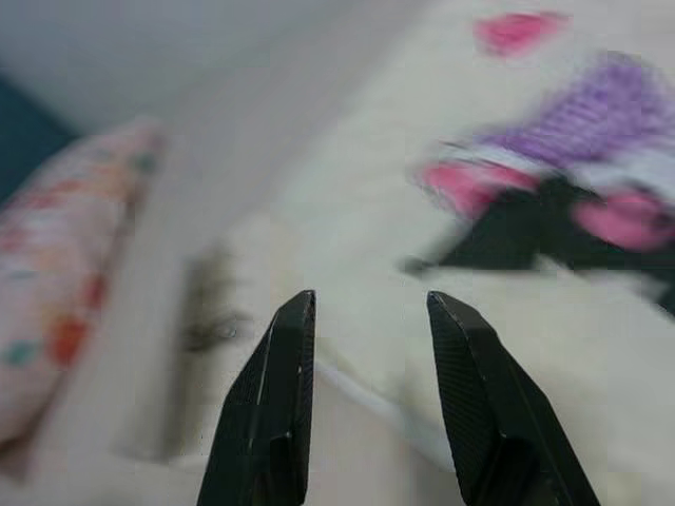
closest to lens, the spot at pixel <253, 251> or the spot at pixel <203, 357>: the spot at pixel <253, 251>
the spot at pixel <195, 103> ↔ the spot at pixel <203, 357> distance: 583 mm
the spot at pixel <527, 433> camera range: 68 mm
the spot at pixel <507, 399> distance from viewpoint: 74 mm
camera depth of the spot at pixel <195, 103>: 821 mm
